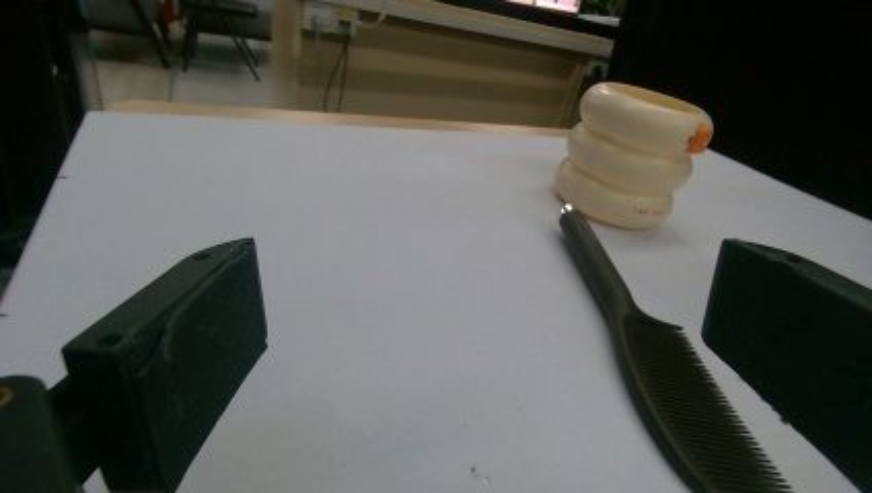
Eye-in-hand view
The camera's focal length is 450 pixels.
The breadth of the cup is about 99 millimetres.
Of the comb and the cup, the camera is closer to the comb.
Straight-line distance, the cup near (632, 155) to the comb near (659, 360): 175 millimetres.
